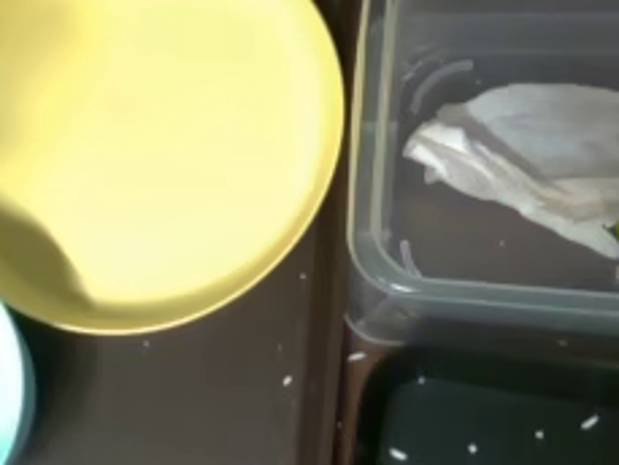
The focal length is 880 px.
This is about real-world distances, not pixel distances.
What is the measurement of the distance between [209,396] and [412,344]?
0.274 feet

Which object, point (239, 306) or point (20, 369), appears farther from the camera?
point (239, 306)

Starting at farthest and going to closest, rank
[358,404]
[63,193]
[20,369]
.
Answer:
[63,193] > [358,404] > [20,369]

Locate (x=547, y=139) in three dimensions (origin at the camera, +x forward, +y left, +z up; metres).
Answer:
(0.351, -0.085, 0.034)

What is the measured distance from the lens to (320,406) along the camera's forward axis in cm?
35.5

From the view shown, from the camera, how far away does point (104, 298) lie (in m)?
0.369

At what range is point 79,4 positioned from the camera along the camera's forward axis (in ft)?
1.314

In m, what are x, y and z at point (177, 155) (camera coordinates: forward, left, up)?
(0.384, 0.059, 0.034)

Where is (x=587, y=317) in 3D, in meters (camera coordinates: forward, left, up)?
(0.299, -0.086, -0.027)

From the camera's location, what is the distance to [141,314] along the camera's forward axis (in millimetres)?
362

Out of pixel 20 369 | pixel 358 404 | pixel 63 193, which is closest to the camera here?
pixel 20 369

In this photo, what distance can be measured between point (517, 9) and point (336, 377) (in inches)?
6.15

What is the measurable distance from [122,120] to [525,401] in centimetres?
20.4

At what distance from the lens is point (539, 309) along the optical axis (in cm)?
28.4

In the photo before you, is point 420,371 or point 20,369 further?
point 420,371

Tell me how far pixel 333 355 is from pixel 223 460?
62mm

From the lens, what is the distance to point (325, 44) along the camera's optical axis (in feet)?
1.238

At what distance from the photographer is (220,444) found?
35.3 centimetres

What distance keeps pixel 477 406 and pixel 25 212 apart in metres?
0.207

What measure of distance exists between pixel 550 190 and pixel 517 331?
0.174 feet

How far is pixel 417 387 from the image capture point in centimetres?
35.7

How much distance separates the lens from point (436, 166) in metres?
0.347

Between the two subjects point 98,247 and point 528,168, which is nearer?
point 528,168
